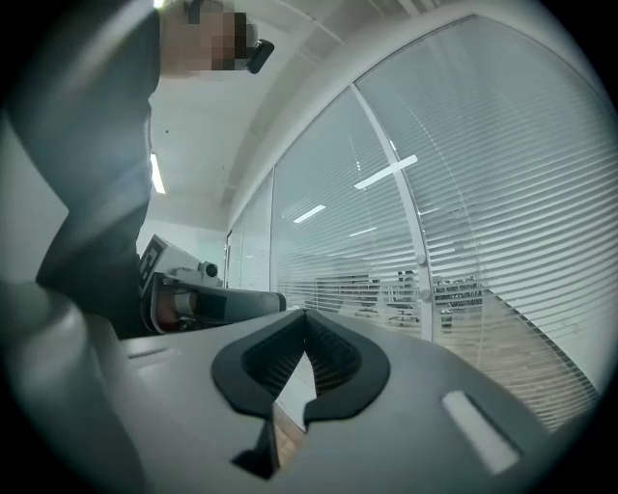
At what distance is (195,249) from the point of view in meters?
2.625

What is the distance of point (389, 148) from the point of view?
39.5 cm

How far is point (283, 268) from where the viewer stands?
89.8 cm

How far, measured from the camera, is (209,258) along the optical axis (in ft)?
9.136

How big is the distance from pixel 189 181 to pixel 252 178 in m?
1.627

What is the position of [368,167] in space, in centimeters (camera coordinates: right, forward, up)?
(20.9, 46.1, 27.1)

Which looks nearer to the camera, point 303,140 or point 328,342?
point 328,342

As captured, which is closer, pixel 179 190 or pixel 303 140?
pixel 303 140

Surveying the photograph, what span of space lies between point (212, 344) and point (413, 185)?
0.489m

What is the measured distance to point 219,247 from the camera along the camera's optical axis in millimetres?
2949

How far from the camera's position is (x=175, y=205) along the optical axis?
2429 mm

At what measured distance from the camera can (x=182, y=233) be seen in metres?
2.493

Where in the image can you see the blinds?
(483, 241)

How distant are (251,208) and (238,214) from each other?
0.696m

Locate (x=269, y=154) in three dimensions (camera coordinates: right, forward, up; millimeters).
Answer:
(-405, 1339, 919)

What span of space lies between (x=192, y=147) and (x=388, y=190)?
8.585ft

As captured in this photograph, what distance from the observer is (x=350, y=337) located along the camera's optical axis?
0.218ft

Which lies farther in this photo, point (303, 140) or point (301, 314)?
point (303, 140)
